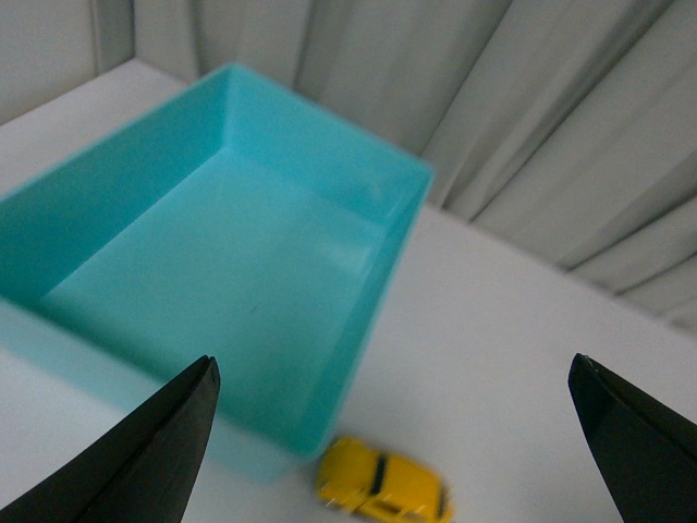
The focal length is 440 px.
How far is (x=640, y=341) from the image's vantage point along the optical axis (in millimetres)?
559

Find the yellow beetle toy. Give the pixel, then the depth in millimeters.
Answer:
[383, 494], 284 millimeters

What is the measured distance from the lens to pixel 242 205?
0.465 m

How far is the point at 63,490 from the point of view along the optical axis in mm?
61

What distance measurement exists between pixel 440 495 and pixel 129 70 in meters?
0.588

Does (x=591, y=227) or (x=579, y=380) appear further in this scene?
(x=591, y=227)

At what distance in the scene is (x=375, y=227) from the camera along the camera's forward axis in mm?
513

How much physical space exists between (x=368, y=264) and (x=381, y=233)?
5.4 centimetres

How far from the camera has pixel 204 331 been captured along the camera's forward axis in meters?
0.362

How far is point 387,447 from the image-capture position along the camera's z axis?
356 mm

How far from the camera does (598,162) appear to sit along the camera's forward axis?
18.36 inches

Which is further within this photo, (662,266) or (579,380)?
(662,266)

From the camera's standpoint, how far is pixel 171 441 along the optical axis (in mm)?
78

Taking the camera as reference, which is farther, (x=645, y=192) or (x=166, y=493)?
(x=645, y=192)

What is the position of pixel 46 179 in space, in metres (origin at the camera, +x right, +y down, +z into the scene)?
(-0.197, -0.058, 0.280)

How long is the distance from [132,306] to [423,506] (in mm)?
268

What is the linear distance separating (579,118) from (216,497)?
470 mm

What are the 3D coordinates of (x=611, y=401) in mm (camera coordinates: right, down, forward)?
(52, 27, 86)
